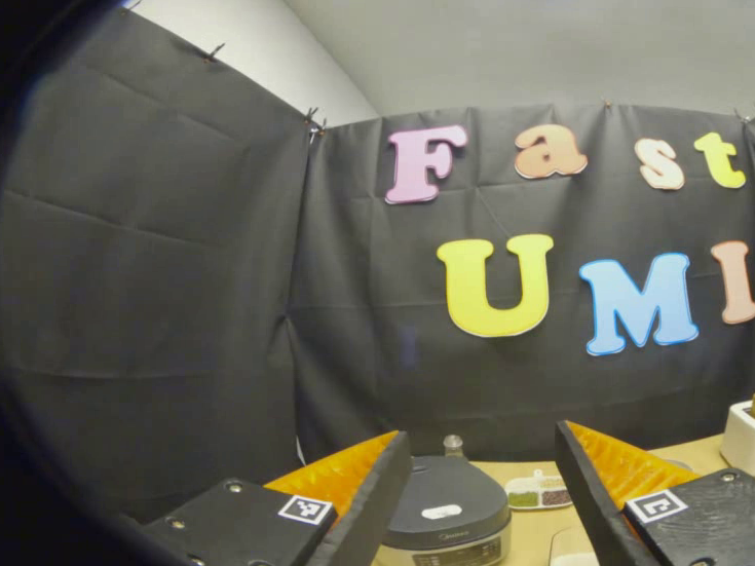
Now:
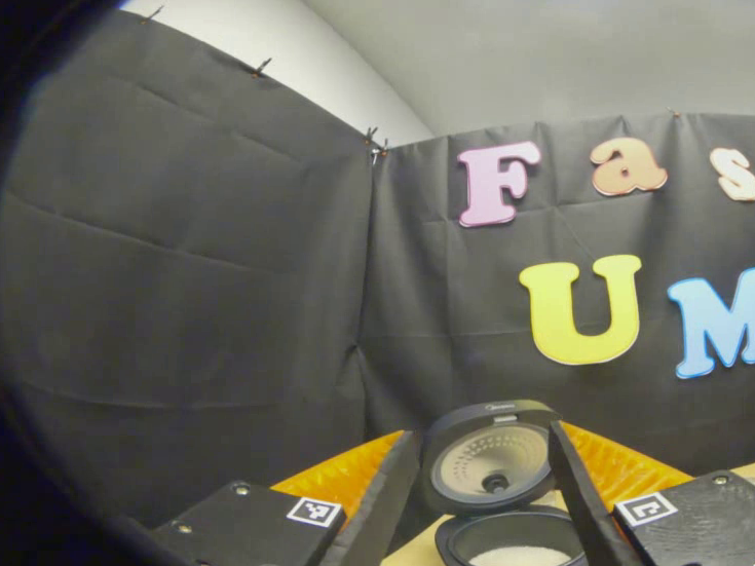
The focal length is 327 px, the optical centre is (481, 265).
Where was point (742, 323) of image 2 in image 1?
[653, 305]
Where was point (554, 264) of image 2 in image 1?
[470, 241]
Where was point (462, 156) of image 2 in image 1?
[393, 137]
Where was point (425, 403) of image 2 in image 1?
[349, 371]
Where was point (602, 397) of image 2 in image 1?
[515, 369]
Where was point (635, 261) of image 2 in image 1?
[547, 240]
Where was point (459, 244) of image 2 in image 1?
[383, 221]
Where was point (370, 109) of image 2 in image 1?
[315, 91]
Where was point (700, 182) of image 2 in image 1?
[622, 169]
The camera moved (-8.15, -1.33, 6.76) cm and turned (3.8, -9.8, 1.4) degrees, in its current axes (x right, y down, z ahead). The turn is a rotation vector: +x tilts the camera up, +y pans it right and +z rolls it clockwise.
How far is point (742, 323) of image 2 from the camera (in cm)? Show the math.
Match in image 1: (653, 305)
Lens distortion: too large to triangulate
Estimated depth ≈ 74.8 cm
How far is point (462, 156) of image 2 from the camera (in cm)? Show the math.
Match in image 1: (393, 137)
Lens distortion: too large to triangulate
Estimated depth ≈ 125.5 cm
